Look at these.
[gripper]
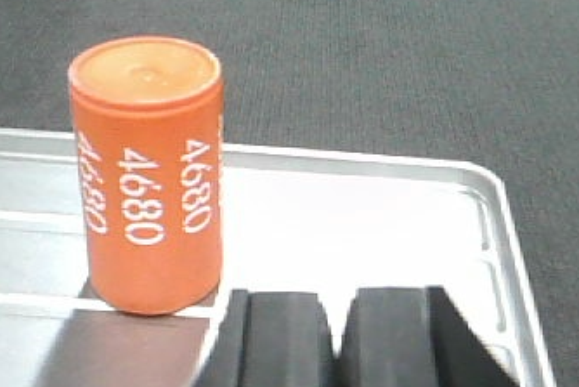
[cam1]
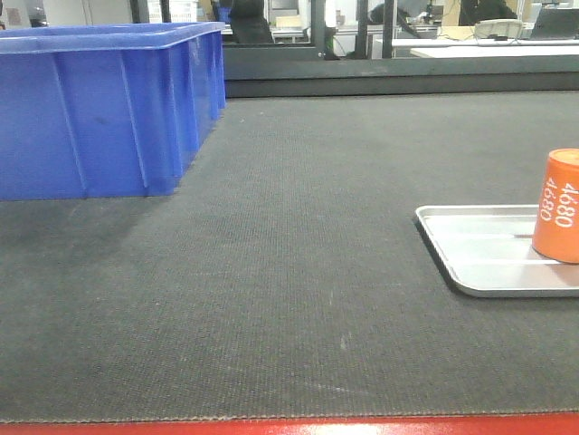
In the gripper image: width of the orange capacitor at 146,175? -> 44 millimetres
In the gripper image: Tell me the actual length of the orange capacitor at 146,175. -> 89 millimetres
